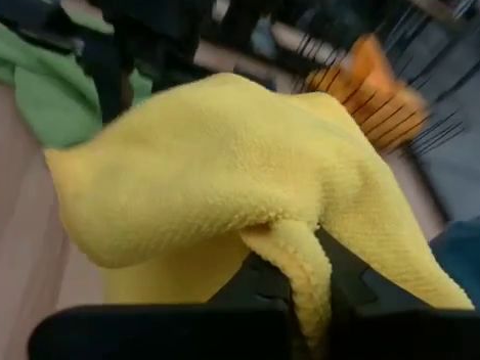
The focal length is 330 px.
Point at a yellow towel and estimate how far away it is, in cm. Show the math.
Location: (232, 165)
Edge pixels: (88, 255), (393, 178)
Span in the image = sqrt((393 - 88)^2 + (255 - 178)^2) = 315 px
True span: about 9.8 cm
Distance from the camera = focal length * true span / span in the image = 330 * 9.8 / 315 = 10.3 cm
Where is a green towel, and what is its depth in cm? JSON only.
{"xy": [46, 78], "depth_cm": 32.8}
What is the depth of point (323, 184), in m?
0.100
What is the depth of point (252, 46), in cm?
58.2
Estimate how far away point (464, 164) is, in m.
2.927
